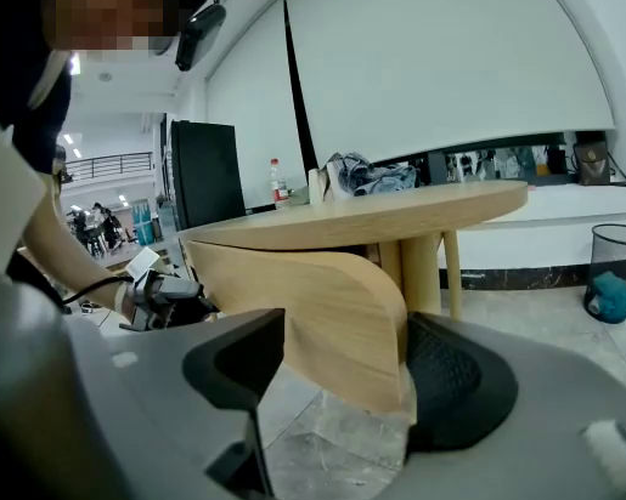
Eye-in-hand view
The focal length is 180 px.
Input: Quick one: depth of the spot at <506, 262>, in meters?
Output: 0.455m.
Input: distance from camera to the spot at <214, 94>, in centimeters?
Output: 181.4cm.
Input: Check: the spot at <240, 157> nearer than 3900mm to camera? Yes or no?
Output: Yes.
